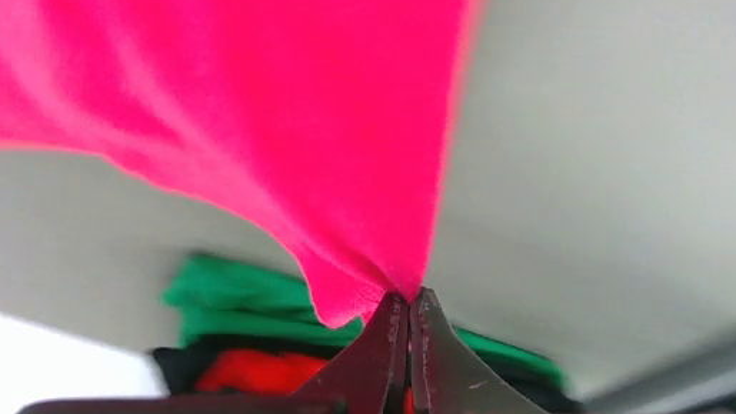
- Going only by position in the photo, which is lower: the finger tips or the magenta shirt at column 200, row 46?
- The finger tips
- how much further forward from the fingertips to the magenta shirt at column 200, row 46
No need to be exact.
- 61 millimetres
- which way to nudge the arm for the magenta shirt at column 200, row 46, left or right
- Left
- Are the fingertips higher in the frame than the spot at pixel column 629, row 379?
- Yes
